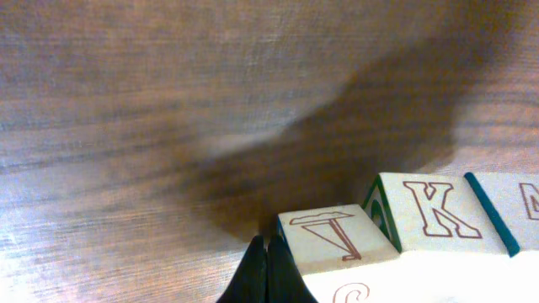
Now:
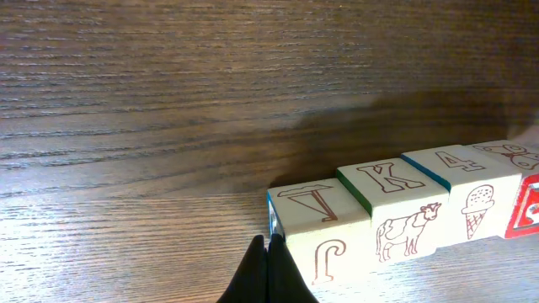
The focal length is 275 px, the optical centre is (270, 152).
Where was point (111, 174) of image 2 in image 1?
[65, 183]
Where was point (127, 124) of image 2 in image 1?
[88, 112]
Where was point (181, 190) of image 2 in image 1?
[162, 199]
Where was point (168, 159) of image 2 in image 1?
[144, 158]
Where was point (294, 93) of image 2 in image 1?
[295, 72]
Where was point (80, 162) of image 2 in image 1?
[17, 168]
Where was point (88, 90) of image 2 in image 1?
[27, 65]
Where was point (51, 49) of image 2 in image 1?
out of view
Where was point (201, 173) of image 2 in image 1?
[188, 175]
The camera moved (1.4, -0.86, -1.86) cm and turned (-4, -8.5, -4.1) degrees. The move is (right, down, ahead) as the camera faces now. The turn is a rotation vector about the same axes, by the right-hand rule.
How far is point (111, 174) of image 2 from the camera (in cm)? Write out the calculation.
In image 1: (65, 183)
Lens distortion: small
Without the rotation = (65, 183) rotated by (4, 8.5, 4.1) degrees = (122, 150)
Shift in y = 150 − 174 = -24 px
Pixels from centre = 150 − 152 = -2 px
Depth = (focal length × move down − pixels from centre × move ahead) ÷ shift = (275 × (-0.86) − (-2) × (-1.86)) ÷ (-24) = (-236.5 − 3.72) ÷ (-24) = -240.22 ÷ (-24) = 10.0 cm
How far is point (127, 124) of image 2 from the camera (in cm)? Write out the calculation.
In image 1: (88, 112)
Lens distortion: small
Without the rotation = (88, 112) rotated by (4, 8.5, 4.1) degrees = (143, 85)
Shift in y = 85 − 124 = -39 px
Pixels from centre = 85 − 152 = -67 px
Depth = (focal length × move down − pixels from centre × move ahead) ÷ shift = (275 × (-0.86) − (-67) × (-1.86)) ÷ (-39) = (-236.5 − 124.62) ÷ (-39) = -361.12 ÷ (-39) = 9.3 cm
